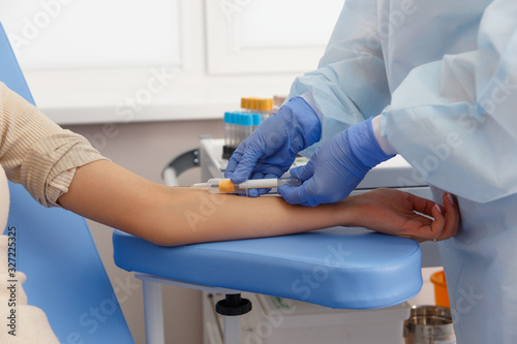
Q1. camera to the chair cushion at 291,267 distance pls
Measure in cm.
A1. 102.4 centimeters

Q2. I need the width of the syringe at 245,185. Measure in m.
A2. 0.019 meters

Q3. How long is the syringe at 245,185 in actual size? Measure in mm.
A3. 151 millimeters

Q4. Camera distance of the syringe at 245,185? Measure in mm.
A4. 1206 millimeters

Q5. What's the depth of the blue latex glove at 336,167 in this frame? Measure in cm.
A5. 115.0 centimeters

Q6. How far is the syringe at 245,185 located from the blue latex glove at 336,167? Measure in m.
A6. 0.137 meters

